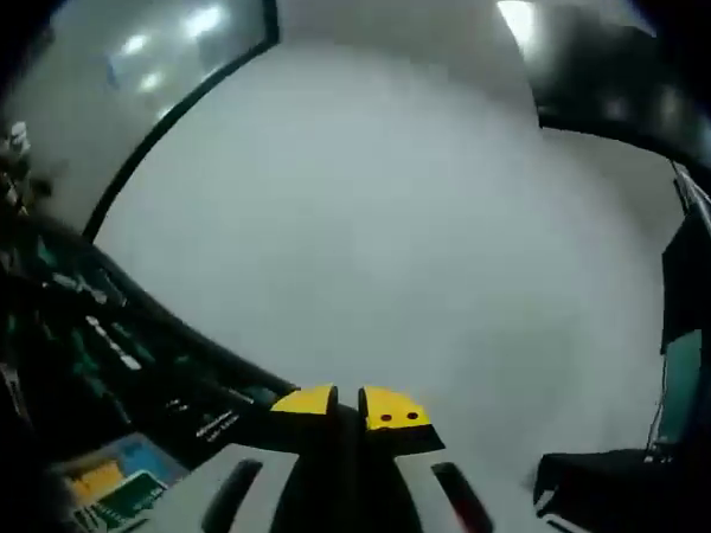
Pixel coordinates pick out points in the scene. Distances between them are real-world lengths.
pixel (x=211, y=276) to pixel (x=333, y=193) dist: 426 mm
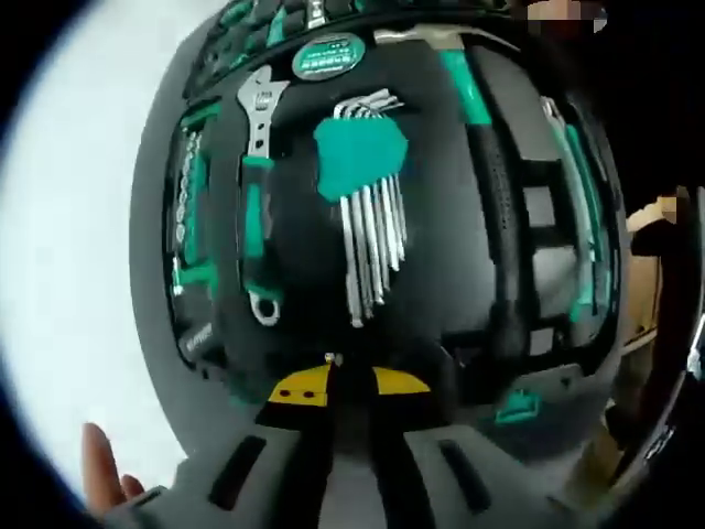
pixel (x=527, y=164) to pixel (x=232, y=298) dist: 201 mm
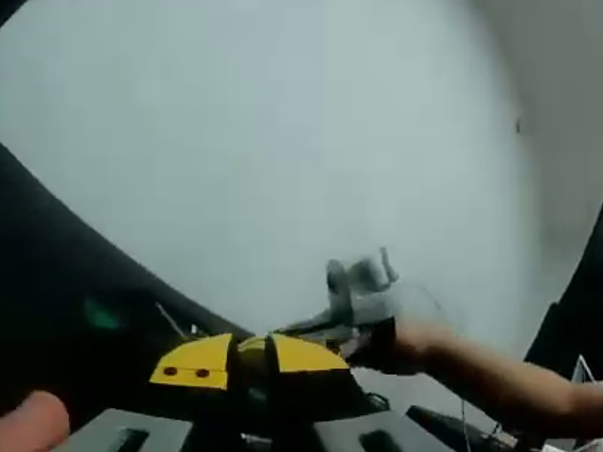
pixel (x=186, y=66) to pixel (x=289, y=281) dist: 520 mm
